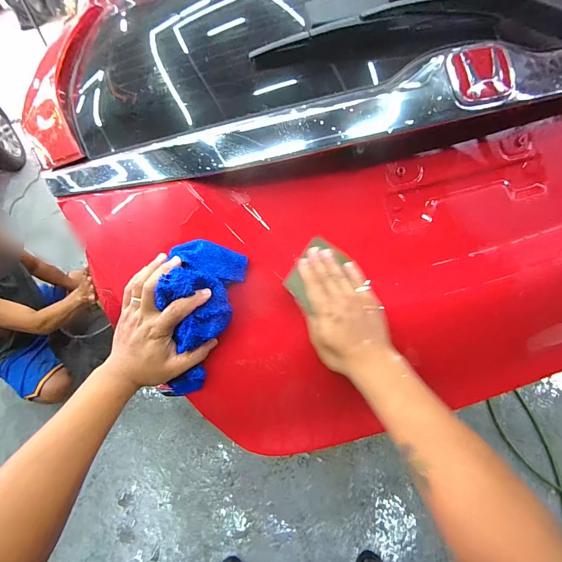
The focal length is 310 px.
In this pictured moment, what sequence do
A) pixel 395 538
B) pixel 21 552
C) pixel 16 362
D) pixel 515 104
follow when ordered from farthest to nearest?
pixel 16 362 → pixel 395 538 → pixel 515 104 → pixel 21 552

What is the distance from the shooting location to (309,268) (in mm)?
435

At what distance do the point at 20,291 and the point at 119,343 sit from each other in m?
1.218

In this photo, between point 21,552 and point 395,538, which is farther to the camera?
point 395,538

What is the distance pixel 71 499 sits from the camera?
1.090 feet

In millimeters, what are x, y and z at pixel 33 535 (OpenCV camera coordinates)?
(-248, 256, 291)

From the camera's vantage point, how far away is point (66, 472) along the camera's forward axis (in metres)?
0.325

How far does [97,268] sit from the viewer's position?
32.25 inches

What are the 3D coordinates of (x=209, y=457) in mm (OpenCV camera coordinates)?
(-324, 794, 1349)

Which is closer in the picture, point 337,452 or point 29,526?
point 29,526

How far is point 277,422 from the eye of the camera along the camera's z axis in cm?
47.1

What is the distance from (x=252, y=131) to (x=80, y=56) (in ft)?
1.213

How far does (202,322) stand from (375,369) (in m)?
0.217

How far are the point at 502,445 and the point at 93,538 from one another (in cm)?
170.7

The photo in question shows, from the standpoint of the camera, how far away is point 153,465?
1.329 meters

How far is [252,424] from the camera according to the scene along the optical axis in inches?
18.30

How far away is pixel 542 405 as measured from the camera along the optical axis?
1476 mm

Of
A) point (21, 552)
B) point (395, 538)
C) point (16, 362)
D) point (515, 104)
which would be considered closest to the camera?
point (21, 552)

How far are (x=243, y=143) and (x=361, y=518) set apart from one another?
1.409 meters

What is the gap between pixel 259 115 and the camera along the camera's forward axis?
0.427 metres

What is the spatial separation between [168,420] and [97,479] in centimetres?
35.1

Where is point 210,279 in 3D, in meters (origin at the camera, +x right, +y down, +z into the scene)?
(-0.089, -0.001, 0.386)

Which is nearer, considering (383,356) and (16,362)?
(383,356)
